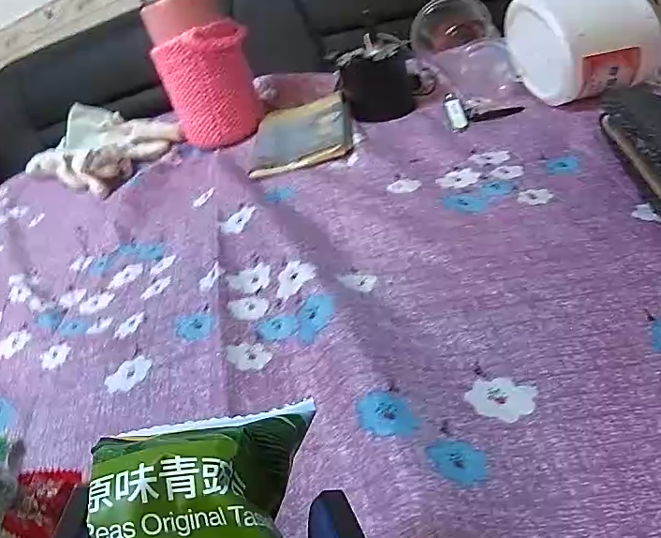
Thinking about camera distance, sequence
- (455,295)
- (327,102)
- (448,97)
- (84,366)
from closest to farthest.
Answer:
(455,295) < (84,366) < (448,97) < (327,102)

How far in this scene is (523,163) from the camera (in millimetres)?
354

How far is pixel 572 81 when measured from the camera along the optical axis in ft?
1.240

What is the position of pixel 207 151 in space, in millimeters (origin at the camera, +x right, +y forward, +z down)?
(-111, 521, -111)

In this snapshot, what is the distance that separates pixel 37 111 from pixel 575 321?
160.3cm

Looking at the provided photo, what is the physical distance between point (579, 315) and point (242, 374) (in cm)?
15.5

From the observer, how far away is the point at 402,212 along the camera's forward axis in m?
0.341

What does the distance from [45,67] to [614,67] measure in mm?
1533

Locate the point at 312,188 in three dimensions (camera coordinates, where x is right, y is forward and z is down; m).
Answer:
(-0.012, 0.398, -0.055)

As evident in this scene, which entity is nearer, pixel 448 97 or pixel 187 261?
pixel 187 261

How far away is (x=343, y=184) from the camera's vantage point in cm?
39.2

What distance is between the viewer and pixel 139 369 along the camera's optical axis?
0.281 metres

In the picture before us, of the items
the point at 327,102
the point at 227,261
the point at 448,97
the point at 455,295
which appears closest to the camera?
the point at 455,295

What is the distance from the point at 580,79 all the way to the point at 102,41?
1.388 metres

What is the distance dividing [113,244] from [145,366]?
0.168 m

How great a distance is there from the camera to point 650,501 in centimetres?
16.1

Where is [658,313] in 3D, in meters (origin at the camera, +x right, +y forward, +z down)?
(0.148, 0.226, 0.014)

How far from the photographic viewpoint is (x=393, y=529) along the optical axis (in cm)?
17.3

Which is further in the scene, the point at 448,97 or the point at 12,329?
the point at 448,97

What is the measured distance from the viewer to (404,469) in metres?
0.183

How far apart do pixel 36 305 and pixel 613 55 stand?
17.98 inches

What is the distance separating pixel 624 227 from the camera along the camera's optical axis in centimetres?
27.9

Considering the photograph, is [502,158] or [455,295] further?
[502,158]
